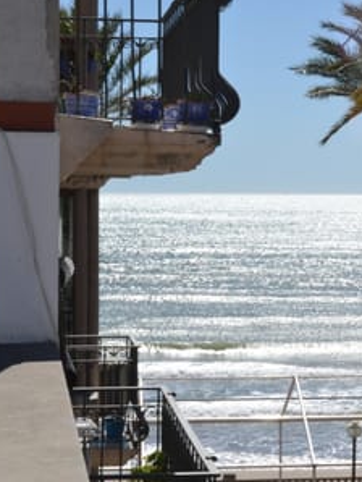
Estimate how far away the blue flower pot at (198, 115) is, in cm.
1180.5
